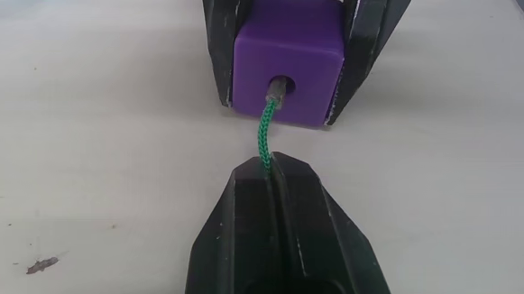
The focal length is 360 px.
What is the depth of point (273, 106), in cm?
10.2
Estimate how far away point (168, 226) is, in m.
0.094
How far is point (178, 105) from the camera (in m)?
0.119
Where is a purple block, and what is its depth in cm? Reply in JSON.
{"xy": [290, 36], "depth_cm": 9.5}
